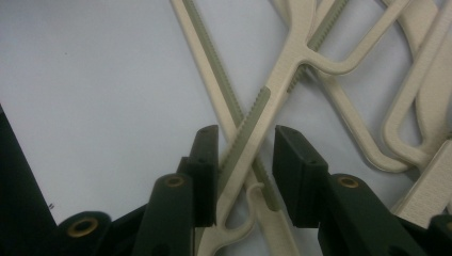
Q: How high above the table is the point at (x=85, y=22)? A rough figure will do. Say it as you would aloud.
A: zero centimetres
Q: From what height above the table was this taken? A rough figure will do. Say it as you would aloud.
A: twelve centimetres
